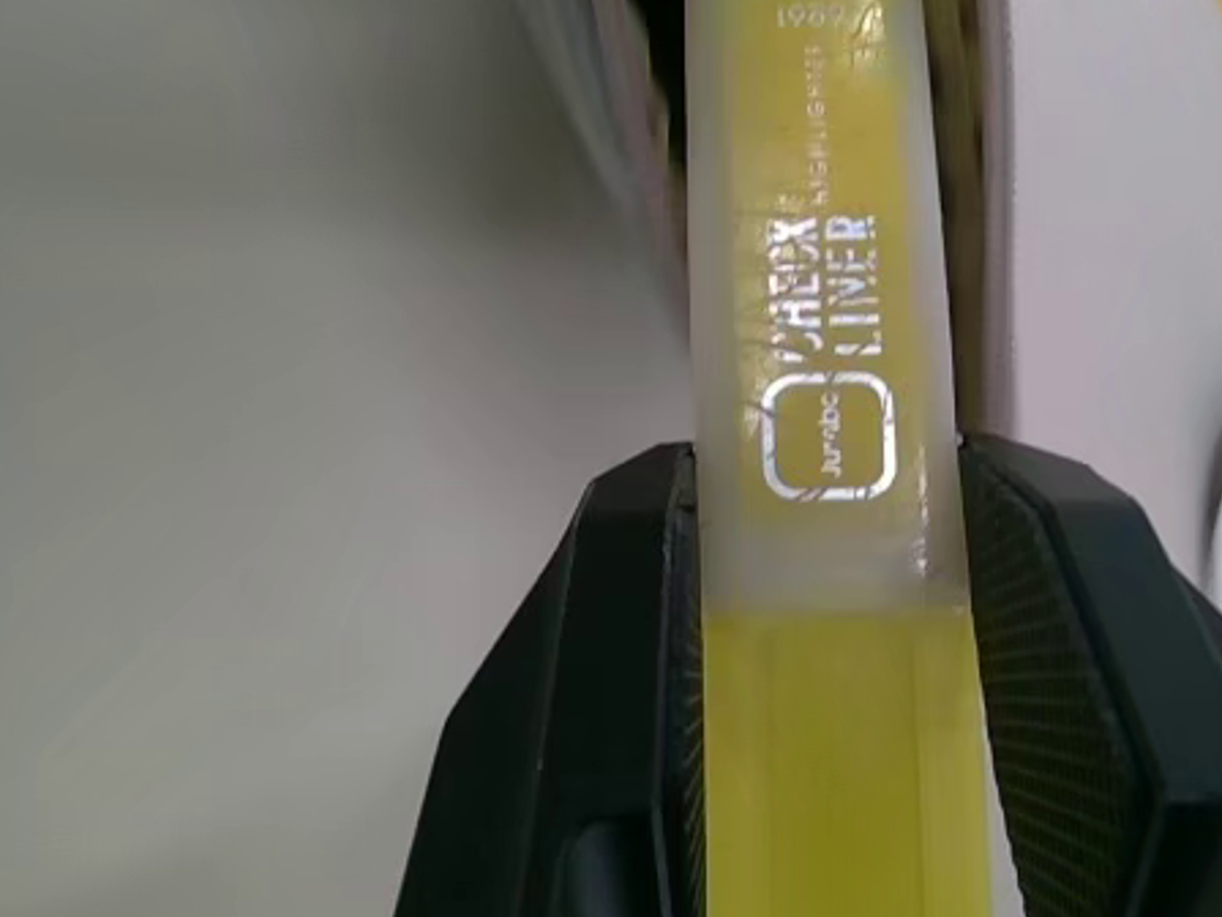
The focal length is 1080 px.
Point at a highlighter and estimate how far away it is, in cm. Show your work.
Position in the image: (822, 312)
Opposite edges: (697, 463), (956, 457)
Size in pixels = √((956 − 697)² + (463 − 457)²) = 259 px
True size ≈ 2.3 cm
Depth = focal length × true size / size in pixels = 1080 × 2.3 / 259 = 9.6 cm
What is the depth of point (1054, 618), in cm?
6.9
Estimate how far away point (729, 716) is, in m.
0.095
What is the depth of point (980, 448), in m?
0.094
